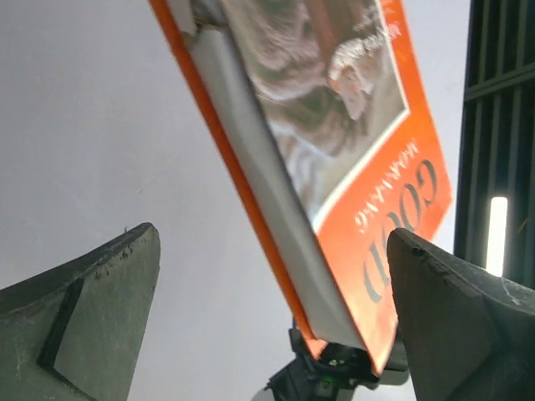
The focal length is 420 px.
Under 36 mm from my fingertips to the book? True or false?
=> false
